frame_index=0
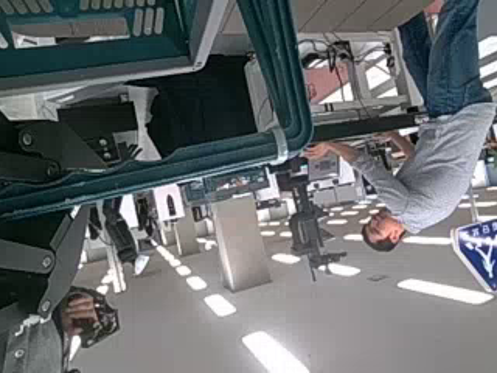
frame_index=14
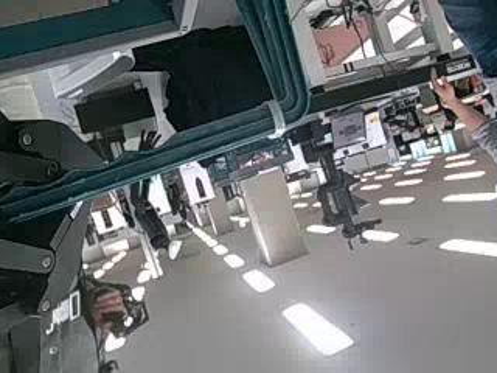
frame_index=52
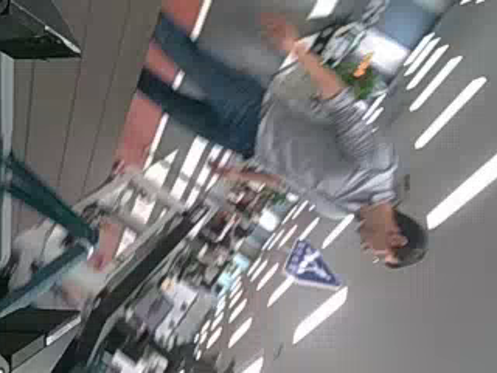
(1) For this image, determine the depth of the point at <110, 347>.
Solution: 1.99 metres.
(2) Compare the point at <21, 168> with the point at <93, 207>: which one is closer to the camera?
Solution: The point at <21, 168>.
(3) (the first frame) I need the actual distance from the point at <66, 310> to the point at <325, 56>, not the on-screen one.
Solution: 2.08 metres.
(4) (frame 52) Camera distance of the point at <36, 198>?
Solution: 0.30 metres.
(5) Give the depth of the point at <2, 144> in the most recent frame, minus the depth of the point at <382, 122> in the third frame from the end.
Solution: -1.89 metres.
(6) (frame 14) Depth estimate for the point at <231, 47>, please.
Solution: 2.38 metres.
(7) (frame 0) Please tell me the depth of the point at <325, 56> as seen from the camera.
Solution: 2.28 metres.
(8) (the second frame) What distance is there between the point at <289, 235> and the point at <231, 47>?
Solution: 4.55 metres.
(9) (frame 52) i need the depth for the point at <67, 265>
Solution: 0.30 metres.
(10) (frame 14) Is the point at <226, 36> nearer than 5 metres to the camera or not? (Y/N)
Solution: Y.
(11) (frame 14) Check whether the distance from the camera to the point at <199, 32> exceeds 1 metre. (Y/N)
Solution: Y.
